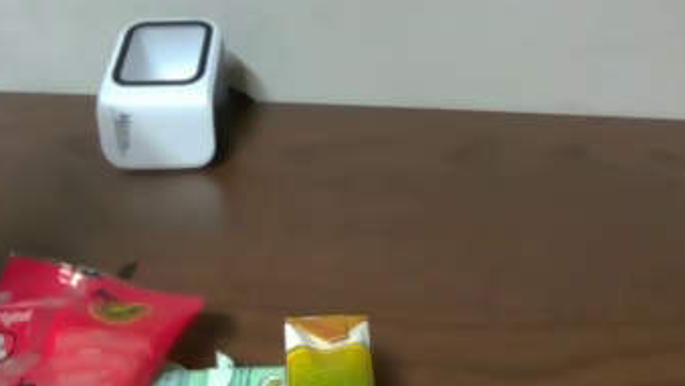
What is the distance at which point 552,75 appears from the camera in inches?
23.00

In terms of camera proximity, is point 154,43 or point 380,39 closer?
point 154,43

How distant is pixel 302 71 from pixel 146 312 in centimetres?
35.5

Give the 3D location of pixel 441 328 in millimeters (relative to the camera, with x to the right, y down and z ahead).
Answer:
(54, 74, 357)

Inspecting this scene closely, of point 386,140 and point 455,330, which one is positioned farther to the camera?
point 386,140

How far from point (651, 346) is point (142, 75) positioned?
1.344 feet

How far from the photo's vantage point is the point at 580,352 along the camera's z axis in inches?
13.21

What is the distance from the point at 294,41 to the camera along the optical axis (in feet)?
1.993

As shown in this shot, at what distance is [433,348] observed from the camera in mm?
343

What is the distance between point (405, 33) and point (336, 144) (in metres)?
0.123

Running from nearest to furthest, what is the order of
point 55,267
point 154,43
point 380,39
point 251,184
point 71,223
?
point 55,267 < point 71,223 < point 251,184 < point 154,43 < point 380,39

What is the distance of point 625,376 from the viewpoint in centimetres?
31.9

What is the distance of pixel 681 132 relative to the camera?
0.558 m

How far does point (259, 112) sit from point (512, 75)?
23.6cm

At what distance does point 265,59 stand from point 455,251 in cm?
29.9

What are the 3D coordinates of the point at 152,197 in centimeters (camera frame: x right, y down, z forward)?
(-13.9, 0.3, 48.7)

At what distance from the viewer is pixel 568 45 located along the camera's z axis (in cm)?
56.8

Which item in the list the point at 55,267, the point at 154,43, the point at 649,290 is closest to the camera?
the point at 55,267

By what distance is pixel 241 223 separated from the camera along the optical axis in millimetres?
453

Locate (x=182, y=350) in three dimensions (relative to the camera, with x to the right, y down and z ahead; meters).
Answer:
(-0.083, 0.083, 0.348)

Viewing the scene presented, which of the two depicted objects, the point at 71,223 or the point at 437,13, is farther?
the point at 437,13

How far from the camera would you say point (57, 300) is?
32.6cm

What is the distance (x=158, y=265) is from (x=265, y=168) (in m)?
0.136
